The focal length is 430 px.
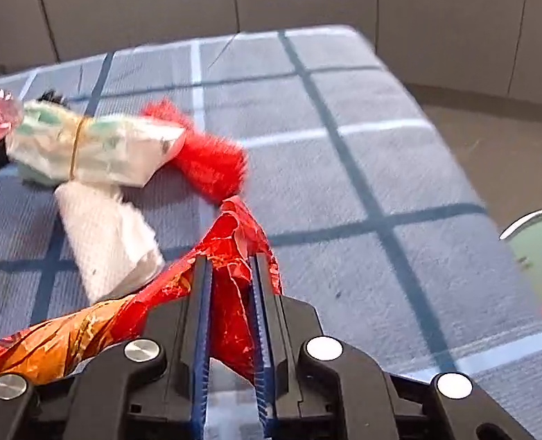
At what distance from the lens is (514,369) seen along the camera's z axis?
7.15 inches

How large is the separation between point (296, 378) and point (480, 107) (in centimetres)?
132.6

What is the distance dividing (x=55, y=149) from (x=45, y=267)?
3.44 inches

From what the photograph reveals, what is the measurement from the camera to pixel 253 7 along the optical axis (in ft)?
3.80

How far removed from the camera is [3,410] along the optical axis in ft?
0.18

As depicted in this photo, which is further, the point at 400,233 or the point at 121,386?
the point at 400,233

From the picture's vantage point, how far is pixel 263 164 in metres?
0.31

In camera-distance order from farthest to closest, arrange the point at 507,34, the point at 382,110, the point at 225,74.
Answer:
the point at 507,34, the point at 225,74, the point at 382,110

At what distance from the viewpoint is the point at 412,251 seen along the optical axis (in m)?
0.24

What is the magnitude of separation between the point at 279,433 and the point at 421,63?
125.6 centimetres

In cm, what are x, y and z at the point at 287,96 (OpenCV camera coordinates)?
(1.6, -11.1, 37.6)

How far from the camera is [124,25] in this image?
1.31 metres

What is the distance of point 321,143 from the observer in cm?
32.5

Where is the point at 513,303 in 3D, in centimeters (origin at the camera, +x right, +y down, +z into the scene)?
(13.6, 5.0, 21.0)

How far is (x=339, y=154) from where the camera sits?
314 mm

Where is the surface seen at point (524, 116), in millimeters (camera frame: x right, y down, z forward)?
(801, -290, 1142)

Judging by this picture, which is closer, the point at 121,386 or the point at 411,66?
the point at 121,386

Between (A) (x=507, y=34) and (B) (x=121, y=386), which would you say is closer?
(B) (x=121, y=386)

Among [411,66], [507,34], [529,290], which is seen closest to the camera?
[529,290]

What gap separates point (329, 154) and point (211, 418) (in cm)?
20.6

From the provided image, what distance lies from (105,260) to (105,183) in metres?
0.07

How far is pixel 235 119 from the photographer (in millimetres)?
354

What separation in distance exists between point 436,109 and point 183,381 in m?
1.31
